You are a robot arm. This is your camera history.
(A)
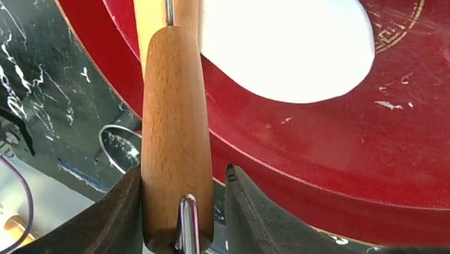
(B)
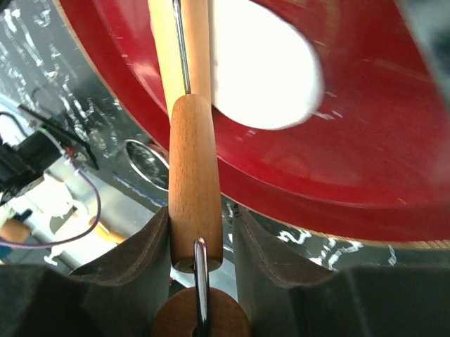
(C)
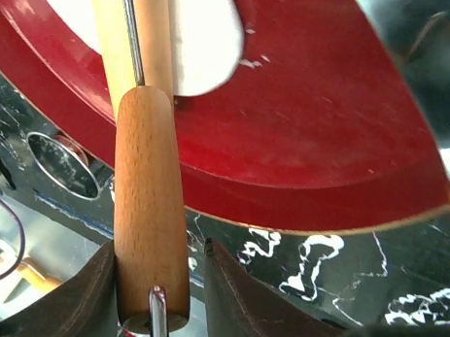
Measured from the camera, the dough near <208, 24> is 0.184 metres away.
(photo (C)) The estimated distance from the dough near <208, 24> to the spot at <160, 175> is 0.080 metres.
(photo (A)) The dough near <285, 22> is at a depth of 0.194 metres.
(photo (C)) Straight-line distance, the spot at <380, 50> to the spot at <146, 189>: 0.096 metres.
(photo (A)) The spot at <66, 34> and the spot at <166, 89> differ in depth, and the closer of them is the spot at <166, 89>.
